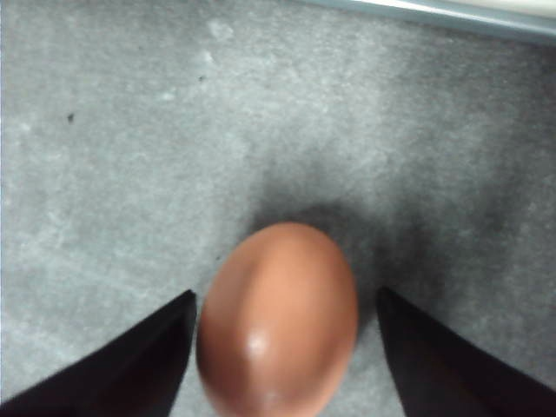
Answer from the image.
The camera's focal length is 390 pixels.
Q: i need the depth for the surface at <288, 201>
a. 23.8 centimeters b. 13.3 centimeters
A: b. 13.3 centimeters
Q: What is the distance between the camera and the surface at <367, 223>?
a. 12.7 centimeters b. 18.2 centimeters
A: a. 12.7 centimeters
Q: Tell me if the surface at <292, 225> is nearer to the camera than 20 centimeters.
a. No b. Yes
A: b. Yes
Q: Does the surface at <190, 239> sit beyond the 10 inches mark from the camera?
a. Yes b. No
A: b. No
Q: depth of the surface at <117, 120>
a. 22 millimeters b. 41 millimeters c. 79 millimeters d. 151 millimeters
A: d. 151 millimeters
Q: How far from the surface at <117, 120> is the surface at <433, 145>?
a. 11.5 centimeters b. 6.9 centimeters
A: a. 11.5 centimeters
